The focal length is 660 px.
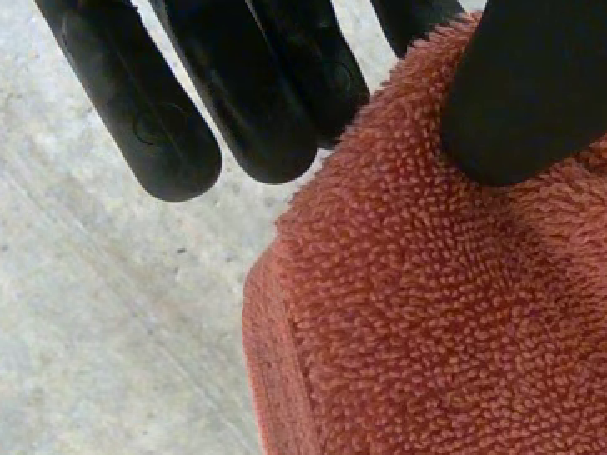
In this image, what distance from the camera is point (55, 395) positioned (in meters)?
0.705

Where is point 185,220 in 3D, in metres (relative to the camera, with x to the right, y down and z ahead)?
(-0.140, -0.009, 0.798)

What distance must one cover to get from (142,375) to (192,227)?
0.178m

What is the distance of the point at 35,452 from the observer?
2.250 feet

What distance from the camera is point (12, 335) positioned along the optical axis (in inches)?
27.87

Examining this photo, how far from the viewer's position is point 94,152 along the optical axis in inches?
30.78

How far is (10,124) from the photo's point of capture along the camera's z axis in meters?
0.759

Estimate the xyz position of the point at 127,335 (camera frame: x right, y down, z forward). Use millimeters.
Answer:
(-192, 118, 743)

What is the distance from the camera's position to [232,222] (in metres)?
0.817

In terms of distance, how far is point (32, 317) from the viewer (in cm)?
71.8

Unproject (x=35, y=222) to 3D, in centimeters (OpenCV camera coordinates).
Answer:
(-29.4, -0.7, 74.3)

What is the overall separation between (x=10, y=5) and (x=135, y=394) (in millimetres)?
482

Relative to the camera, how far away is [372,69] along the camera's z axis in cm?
93.0

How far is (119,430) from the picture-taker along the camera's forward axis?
0.714 m
